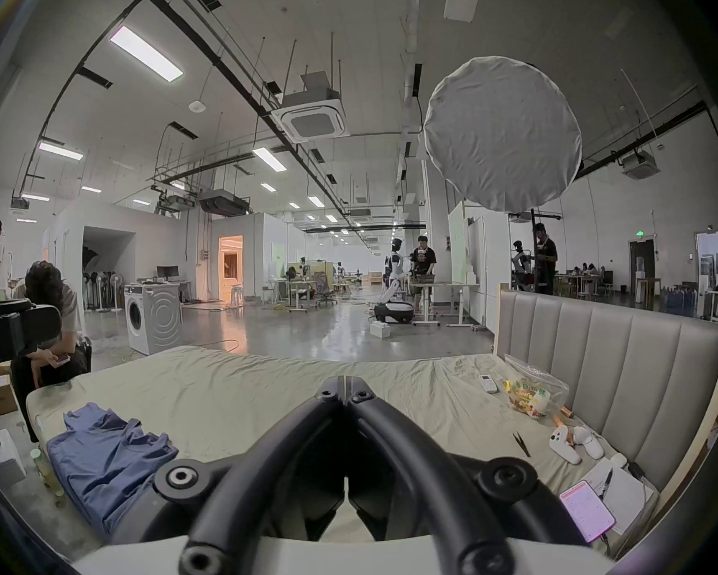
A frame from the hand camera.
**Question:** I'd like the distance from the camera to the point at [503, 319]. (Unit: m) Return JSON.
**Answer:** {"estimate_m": 1.057}

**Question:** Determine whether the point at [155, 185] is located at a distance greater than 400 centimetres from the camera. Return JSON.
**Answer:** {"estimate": true}

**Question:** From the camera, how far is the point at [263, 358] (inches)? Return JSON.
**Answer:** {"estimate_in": 47.1}

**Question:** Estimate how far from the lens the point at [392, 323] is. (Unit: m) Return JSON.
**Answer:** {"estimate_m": 4.219}

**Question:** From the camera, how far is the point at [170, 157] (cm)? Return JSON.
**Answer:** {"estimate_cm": 549.4}

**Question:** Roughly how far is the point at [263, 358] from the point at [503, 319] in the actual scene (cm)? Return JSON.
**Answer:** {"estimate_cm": 127.5}

